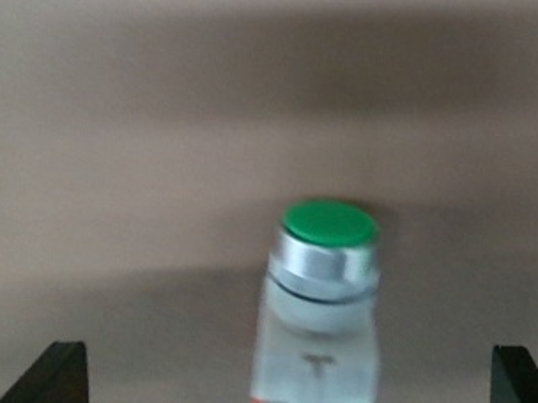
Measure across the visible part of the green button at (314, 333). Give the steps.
Real size ≈ 3.2 cm
Endpoints: (257, 328), (377, 340)
Size in the image = √((377 - 257)² + (340 - 328)²) = 121 px
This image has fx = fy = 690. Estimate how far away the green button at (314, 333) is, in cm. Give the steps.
Distance from the camera = focal length · real size / size in the image = 690 · 3.2 / 121 = 18.2 cm
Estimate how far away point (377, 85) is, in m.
0.180
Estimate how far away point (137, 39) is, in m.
0.174
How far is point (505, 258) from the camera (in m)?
0.198
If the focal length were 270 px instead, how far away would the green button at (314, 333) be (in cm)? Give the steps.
Distance from the camera = focal length · real size / size in the image = 270 · 3.2 / 121 = 7.1 cm
